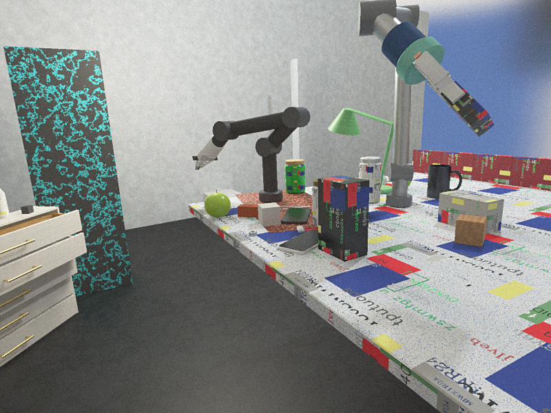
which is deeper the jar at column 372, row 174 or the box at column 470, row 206 jar
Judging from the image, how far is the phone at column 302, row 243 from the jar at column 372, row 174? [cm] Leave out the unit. 47.0
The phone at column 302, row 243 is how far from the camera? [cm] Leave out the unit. 81.3
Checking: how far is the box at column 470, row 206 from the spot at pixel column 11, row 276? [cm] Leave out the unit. 170.2
